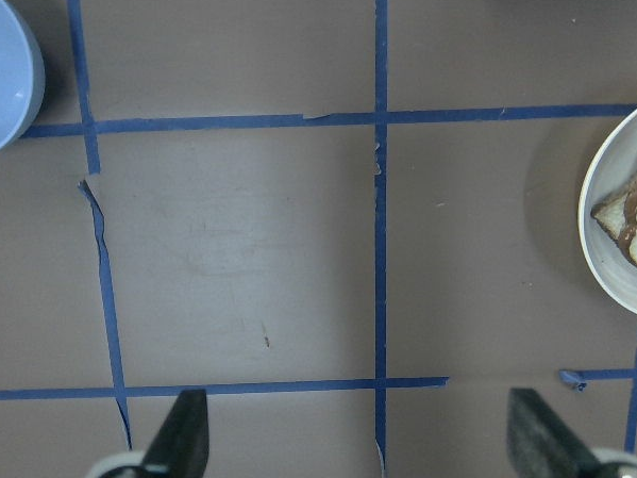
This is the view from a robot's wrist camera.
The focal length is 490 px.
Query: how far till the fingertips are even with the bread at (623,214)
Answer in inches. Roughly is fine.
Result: 10 inches
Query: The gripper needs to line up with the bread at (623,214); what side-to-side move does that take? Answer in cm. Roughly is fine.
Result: 24 centimeters right
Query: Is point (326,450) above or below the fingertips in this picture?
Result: below
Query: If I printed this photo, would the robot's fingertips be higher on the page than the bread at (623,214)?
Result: no
